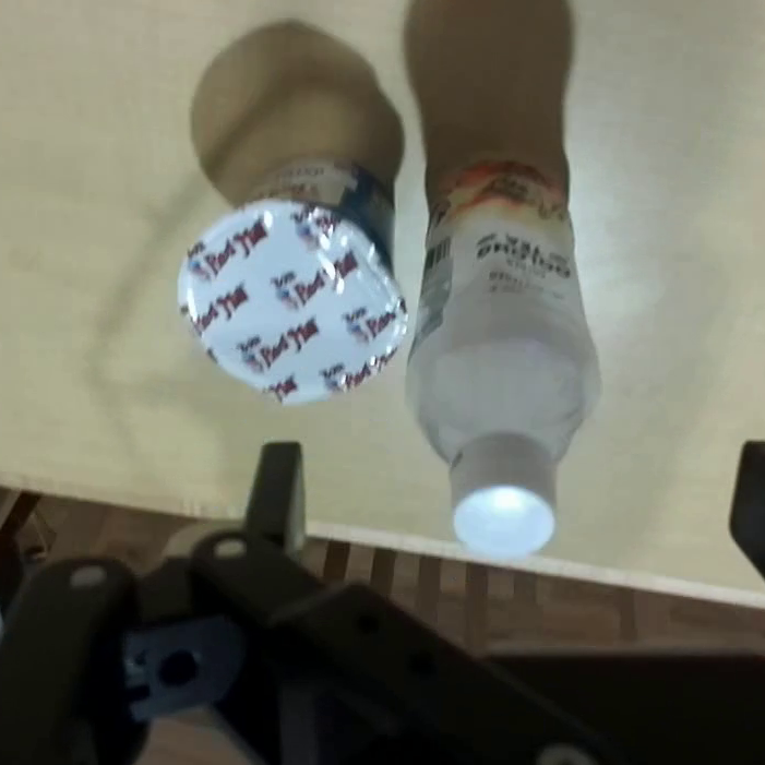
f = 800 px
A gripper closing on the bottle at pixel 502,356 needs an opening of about 2.4in.
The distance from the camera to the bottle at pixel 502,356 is 9.9in.
